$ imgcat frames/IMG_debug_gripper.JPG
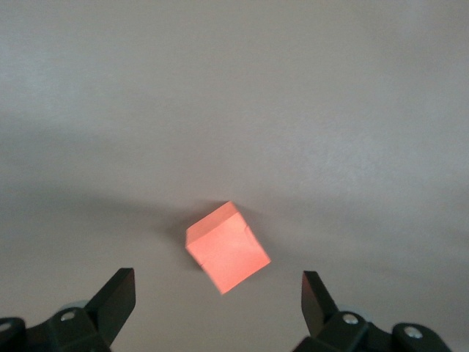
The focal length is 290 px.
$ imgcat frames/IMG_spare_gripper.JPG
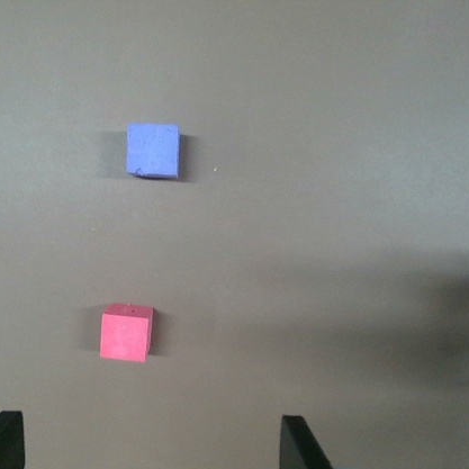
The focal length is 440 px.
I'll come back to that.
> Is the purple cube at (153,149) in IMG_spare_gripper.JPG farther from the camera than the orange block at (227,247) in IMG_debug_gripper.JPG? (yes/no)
yes
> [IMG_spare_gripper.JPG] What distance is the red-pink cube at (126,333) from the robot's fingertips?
15.7 inches
